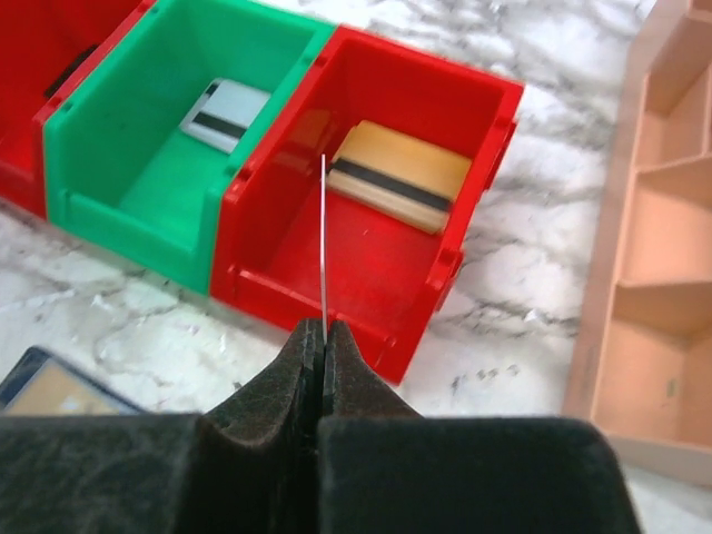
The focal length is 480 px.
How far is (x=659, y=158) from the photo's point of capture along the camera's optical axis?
330mm

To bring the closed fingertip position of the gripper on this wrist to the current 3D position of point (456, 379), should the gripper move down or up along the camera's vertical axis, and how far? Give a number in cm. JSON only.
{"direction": "down", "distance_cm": 4.7}

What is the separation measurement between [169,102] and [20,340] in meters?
0.19

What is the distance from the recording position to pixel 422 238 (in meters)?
0.32

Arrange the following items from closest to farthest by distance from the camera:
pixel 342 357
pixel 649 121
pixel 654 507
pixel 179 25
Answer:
pixel 342 357, pixel 654 507, pixel 179 25, pixel 649 121

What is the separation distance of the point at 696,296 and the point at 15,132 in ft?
1.53

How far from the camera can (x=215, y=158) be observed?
35.1 cm

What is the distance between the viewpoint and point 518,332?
0.971 feet

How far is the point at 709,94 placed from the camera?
0.29 meters

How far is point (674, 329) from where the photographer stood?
280mm

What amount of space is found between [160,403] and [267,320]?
0.09m

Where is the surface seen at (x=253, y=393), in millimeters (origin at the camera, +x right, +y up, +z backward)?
(-19, -23, -87)

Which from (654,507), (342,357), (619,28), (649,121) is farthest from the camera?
(619,28)

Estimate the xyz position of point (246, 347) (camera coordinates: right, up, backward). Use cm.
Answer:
(-6.7, -4.9, -29.4)

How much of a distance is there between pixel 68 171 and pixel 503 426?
316 mm

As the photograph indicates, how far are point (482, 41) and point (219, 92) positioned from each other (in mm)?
218

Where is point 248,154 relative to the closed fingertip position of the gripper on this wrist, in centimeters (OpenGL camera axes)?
(-4.9, 8.0, -10.8)

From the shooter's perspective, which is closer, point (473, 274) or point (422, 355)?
point (422, 355)

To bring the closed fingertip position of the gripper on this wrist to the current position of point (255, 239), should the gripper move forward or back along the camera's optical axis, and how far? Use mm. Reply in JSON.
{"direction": "forward", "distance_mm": 131}

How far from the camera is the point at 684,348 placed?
28.4 cm

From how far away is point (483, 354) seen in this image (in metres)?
0.29

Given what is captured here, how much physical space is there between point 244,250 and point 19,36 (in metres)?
0.26

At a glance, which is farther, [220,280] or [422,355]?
[422,355]

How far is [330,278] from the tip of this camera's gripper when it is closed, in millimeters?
159

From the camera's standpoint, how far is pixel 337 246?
0.32 meters

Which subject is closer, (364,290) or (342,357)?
(342,357)

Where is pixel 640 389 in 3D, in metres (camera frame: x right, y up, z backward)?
(0.163, -0.071, -0.278)
